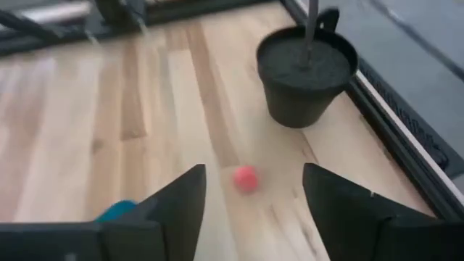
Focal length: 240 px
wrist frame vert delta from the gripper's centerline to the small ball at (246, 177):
10.2 cm down
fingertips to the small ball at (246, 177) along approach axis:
15.9 cm
